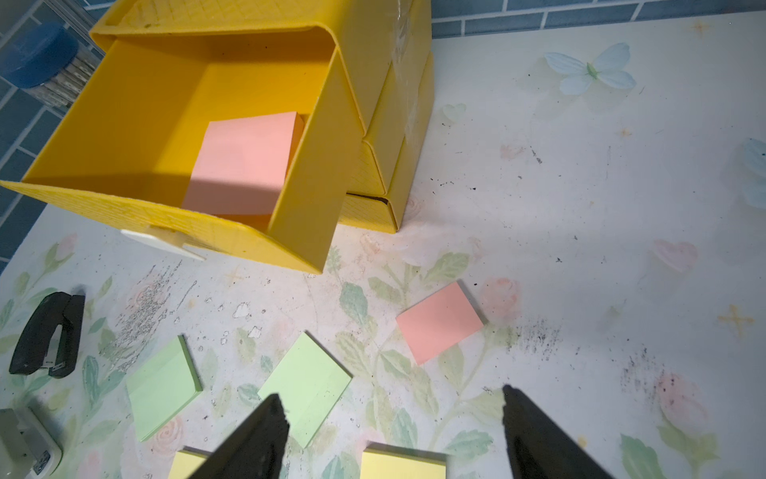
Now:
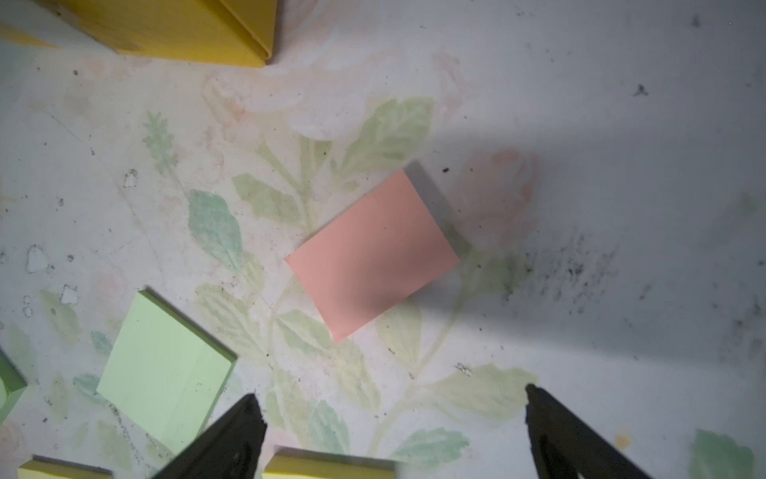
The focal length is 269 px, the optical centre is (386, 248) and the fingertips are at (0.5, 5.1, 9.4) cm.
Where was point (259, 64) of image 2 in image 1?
[393, 232]
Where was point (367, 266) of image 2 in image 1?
[436, 326]
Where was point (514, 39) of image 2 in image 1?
[504, 235]
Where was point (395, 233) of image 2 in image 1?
[451, 310]
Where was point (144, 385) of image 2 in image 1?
[292, 390]
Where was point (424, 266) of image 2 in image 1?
[466, 327]
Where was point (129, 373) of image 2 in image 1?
[285, 381]
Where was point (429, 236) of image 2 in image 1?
[468, 313]
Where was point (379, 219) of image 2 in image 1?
[443, 303]
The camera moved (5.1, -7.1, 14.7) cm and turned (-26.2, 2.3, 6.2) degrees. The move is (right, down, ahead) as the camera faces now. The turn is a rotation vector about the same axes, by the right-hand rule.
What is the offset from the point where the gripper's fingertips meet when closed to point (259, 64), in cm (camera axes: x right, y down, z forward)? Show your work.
In image 1: (393, 232)
Lens distortion: small
Without the rotation = (393, 232) rotated by (26.2, -2.3, -6.2) degrees = (373, 95)
Shift in x = 373 − 259 = 114 px
Pixels from centre = 373 − 386 = -13 px
Depth = (focal length × move right − pixels from centre × move ahead) ÷ shift = (269 × 5.1 − (-13) × 14.7) ÷ 114 = (1371.9 − (-191.1)) ÷ 114 = 1563 ÷ 114 = 13.7 cm
Right of the camera ≈ -6.5 cm
Down from the camera ≈ -8.7 cm
From the fingertips = (right, down, depth) − fingertips = (-6.5, -8.7, 13.7) − (0.5, 5.1, 9.4) = (-7.0, -13.8, 4.3) cm
Is that point where the fingertips would close? no
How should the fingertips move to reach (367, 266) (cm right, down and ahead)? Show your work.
In image 1: (436, 326)
Lens distortion: small, but non-square pixels can throw off triangulation
Depth by eye ≈ 14.3 cm
Right of the camera = (x − centre x) × depth ÷ focal length = (367 − 386) × 14.3 ÷ 269 = -1.0 cm
Down from the camera = (y − centre y) × depth ÷ focal length = (266 − 248) × 14.3 ÷ 269 = 1.0 cm
From the fingertips = (right, down, depth) − fingertips = (-1.0, 1.0, 14.3) − (0.5, 5.1, 9.4) = (-1.5, -4.1, 4.9) cm
Is that point where the fingertips would close? no
